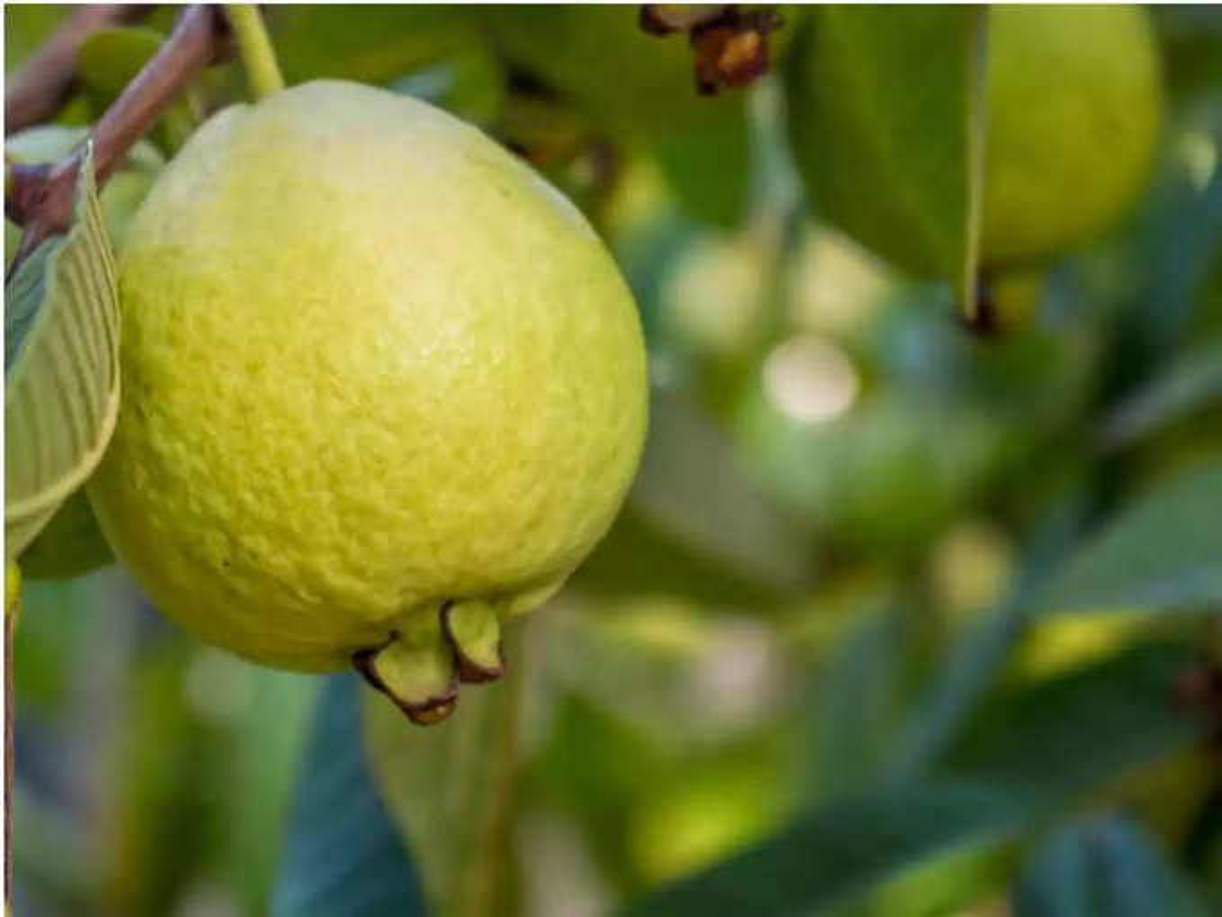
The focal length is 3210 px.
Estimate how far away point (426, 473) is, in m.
0.415
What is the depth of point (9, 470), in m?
0.381
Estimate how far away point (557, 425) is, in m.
0.422
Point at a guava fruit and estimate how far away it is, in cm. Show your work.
Location: (363, 389)
Opposite edges: (347, 87), (417, 718)
Size in the image = sqrt((417 - 347)**2 + (718 - 87)**2) = 635 px
True size ~ 8.3 cm
Depth = focal length * true size / size in the image = 3210 * 8.3 / 635 = 42.0 cm
